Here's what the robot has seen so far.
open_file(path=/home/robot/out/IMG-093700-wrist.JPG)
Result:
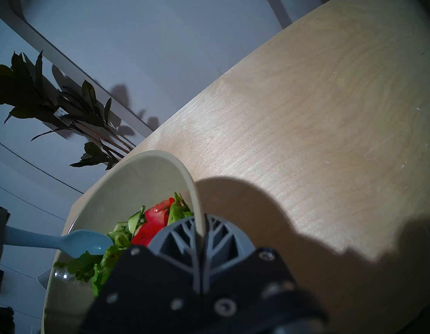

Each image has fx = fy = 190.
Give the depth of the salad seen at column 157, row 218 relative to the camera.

around 14.9 centimetres

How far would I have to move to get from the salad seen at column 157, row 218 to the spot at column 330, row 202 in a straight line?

around 14.0 centimetres

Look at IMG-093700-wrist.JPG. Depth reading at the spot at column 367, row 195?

around 13.0 centimetres

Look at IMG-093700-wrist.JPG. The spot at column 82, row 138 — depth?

around 138.0 centimetres

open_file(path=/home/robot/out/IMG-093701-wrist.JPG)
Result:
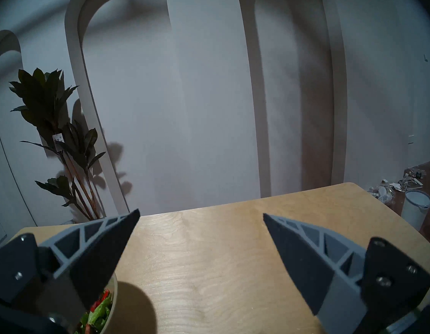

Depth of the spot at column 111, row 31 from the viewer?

around 125.1 centimetres

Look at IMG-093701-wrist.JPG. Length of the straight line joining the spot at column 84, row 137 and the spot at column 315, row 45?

around 204.1 centimetres

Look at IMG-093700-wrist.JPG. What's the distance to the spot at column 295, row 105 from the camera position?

around 21.9 centimetres

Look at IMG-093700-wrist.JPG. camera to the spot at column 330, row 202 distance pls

around 14.5 centimetres

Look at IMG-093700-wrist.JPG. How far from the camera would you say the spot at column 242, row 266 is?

around 6.8 centimetres

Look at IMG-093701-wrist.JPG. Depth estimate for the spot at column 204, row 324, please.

around 25.5 centimetres

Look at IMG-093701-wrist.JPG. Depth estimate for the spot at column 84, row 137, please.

around 130.3 centimetres

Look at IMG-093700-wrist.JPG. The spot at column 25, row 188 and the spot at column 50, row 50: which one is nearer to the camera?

the spot at column 50, row 50

